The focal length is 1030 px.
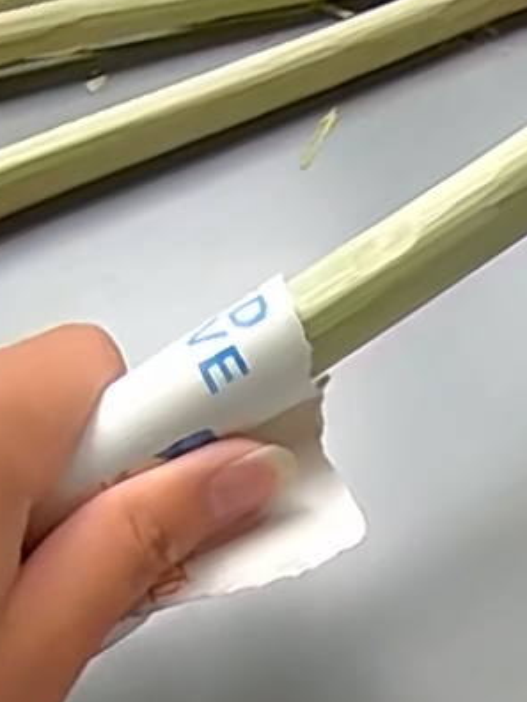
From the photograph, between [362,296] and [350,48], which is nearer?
[362,296]

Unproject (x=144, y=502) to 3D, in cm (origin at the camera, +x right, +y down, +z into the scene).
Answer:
(-2.1, 2.7, 18.7)

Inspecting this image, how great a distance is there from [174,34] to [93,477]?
0.245 meters

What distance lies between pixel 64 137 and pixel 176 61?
6.8 cm

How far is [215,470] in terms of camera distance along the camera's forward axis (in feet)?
0.631

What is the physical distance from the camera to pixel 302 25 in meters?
0.387

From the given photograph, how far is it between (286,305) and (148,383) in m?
0.030

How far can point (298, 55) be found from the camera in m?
0.352

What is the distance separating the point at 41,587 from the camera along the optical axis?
0.173 m

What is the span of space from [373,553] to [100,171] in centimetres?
16.1

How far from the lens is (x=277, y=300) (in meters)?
0.197

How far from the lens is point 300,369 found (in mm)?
196

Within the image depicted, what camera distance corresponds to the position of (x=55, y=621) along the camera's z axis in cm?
17.2

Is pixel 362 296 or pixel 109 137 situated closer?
pixel 362 296

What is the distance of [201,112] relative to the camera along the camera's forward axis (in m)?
0.349

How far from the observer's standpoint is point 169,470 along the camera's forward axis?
190mm

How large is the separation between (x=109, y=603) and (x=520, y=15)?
0.910ft

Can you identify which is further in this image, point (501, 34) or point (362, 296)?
point (501, 34)

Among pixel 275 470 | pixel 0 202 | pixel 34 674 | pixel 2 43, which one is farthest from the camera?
pixel 2 43

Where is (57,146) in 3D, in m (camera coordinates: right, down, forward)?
(-0.065, -0.065, 0.337)

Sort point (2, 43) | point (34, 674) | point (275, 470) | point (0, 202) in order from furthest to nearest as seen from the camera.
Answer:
point (2, 43)
point (0, 202)
point (275, 470)
point (34, 674)

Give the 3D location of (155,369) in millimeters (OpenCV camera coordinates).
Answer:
(-20, 4, 196)

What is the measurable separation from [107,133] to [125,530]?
18.9cm
